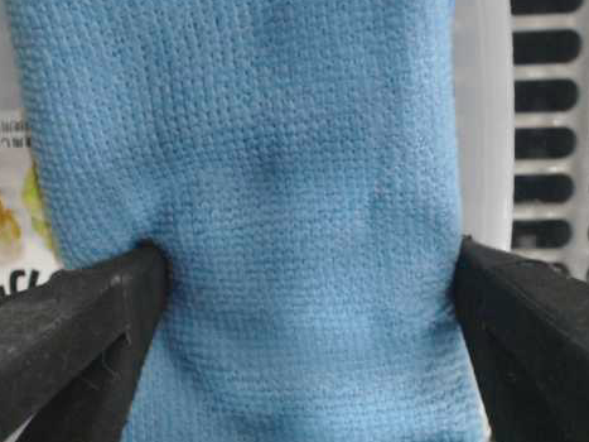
- I need the actual distance from the spot at pixel <419, 301> to the cloth at <247, 179>, not the on-screen one. (Unit: m)
- Looks like 0.041 meters.
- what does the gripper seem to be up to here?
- it looks like it's grabbing or handling a piece of cloth.
- Checking: how far is the cloth at <247, 179> from my camera right now? (Unit: m)
- The camera is 0.134 meters from the cloth at <247, 179>.
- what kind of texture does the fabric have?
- a bumpy, waffle-like weave
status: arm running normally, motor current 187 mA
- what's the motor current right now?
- the motor current is 187 mA.
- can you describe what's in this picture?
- a light blue woven cloth sits between two dark gripper fingers, with a printed package partly visible on the left and a pale slotted surface on the right.
